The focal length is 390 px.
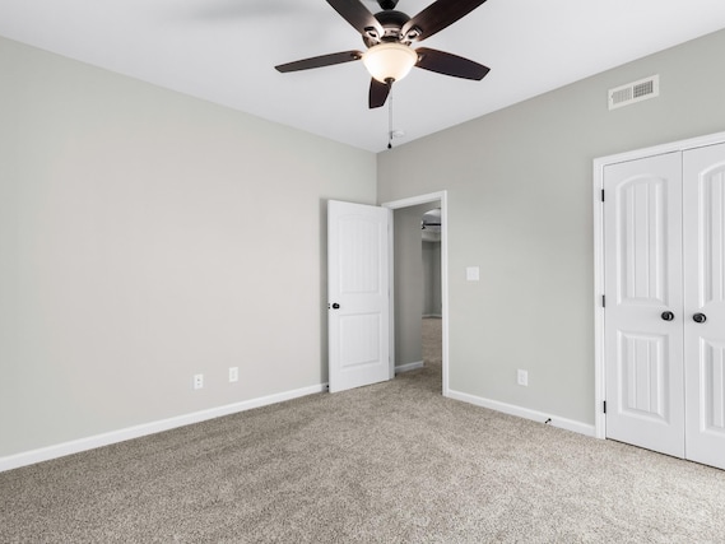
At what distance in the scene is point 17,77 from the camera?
2645 mm

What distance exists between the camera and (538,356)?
3304 millimetres

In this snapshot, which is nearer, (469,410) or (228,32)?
(228,32)

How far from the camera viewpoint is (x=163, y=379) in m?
3.22

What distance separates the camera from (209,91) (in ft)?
10.9

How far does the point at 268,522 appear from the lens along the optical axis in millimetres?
1958

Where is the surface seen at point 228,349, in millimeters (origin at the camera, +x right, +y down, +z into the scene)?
(-1216, 709, 3592)

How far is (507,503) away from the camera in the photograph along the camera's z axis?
2.09 m

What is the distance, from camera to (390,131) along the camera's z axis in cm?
390

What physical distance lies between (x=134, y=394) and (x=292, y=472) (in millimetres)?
1491

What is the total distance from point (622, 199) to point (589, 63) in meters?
1.01

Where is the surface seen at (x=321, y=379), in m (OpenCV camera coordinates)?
(-0.44, 1.17, 4.27)

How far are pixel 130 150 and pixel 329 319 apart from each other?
91.8 inches

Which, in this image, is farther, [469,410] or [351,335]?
[351,335]

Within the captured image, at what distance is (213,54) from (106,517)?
2888mm

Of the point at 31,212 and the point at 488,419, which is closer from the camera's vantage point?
the point at 31,212

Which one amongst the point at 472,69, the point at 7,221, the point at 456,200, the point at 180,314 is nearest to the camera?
the point at 472,69

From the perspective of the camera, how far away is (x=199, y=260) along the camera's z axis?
3.43 meters

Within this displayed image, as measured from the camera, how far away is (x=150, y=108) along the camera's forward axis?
3.19m

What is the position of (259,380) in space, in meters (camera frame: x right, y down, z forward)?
(-0.99, 1.04, 3.78)

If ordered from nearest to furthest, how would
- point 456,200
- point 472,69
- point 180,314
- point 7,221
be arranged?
point 472,69
point 7,221
point 180,314
point 456,200

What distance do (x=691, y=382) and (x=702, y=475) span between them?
0.55 meters

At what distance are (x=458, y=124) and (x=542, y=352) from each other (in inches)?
91.8
